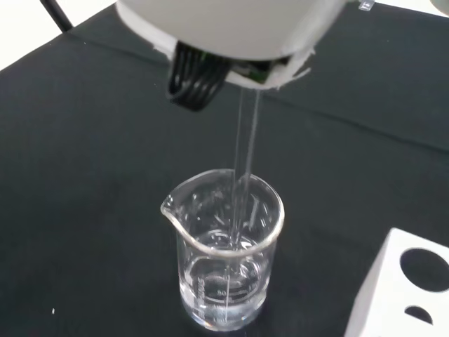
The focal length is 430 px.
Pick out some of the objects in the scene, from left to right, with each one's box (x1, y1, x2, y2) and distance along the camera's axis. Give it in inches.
- clear glass beaker: [161, 169, 284, 331]; 10.3 in
- white holder with holes: [344, 228, 449, 337]; 9.1 in

